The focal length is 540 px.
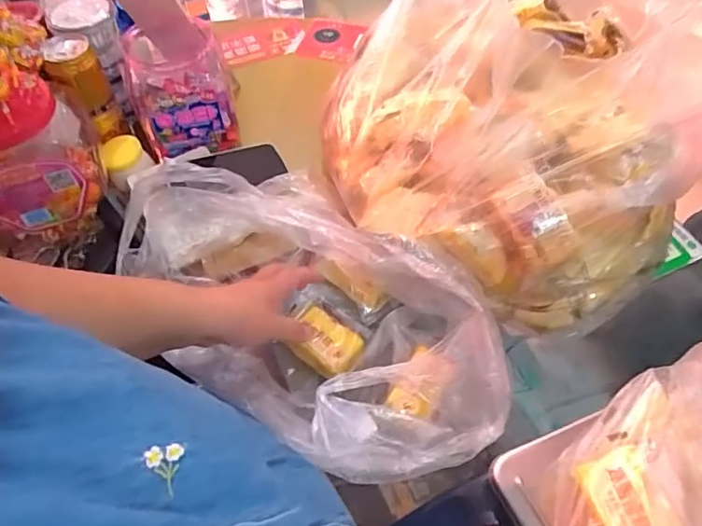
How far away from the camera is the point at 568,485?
1.276 feet

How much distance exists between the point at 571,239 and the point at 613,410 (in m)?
0.179

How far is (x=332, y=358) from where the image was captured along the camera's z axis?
1.925ft

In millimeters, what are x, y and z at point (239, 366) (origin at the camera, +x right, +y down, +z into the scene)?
(-111, 104, 536)

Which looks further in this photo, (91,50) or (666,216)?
(91,50)

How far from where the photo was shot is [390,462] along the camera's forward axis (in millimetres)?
449

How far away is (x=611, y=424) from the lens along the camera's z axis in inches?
15.69

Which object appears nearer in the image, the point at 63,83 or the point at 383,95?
the point at 383,95

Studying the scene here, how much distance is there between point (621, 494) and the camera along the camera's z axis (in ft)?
1.164

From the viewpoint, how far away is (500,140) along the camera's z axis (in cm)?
53.8

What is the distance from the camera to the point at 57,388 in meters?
0.243

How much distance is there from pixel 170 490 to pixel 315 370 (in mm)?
341

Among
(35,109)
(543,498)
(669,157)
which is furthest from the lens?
(35,109)

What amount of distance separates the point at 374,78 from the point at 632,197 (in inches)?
11.55

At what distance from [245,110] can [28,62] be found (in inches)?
22.47

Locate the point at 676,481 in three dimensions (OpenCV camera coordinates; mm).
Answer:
(187, 126, 309)

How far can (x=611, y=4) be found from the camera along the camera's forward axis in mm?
748

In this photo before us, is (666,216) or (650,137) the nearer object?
(650,137)

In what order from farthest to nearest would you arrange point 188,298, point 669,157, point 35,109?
point 35,109
point 669,157
point 188,298

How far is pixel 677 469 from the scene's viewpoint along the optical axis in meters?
0.312

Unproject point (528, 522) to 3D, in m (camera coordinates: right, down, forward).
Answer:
(0.133, 0.195, 0.403)

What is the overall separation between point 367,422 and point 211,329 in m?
0.165

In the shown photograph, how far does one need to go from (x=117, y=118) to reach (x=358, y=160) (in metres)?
0.378
